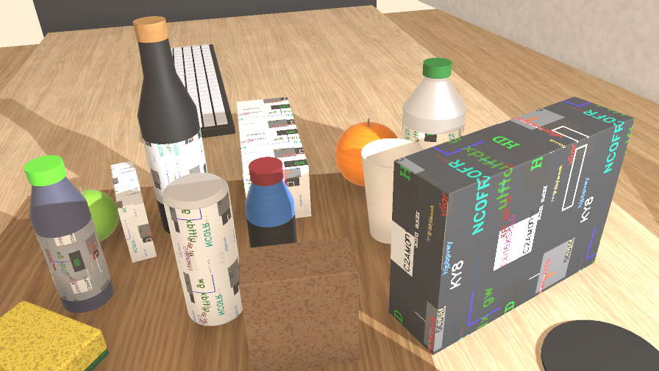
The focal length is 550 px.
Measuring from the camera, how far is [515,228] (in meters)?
0.444

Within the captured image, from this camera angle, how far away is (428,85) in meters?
0.586

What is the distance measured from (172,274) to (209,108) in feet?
1.271

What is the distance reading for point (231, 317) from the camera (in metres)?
0.495

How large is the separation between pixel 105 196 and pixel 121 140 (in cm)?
25.3

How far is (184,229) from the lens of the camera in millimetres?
437

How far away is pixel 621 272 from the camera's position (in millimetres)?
543

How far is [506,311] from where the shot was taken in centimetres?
49.7

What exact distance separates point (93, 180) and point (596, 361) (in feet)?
2.029

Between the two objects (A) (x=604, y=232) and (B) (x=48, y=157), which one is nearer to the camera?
(B) (x=48, y=157)

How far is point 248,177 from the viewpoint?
599 mm

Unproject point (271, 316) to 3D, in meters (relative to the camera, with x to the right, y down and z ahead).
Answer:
(-0.044, 0.099, 0.416)

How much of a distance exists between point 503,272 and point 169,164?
1.123 ft

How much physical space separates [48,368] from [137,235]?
167 mm

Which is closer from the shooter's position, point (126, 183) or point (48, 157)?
point (48, 157)

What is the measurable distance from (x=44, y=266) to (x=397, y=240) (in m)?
0.378

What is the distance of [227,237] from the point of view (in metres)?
0.457

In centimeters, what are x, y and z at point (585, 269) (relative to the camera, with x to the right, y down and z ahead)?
(25.5, 8.3, 54.9)

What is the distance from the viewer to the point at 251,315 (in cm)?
41.3

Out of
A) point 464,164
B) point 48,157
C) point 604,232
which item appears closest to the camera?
point 464,164

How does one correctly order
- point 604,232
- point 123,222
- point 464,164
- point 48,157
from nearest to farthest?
1. point 464,164
2. point 48,157
3. point 123,222
4. point 604,232

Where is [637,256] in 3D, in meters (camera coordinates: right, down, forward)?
(0.315, 0.073, 0.563)
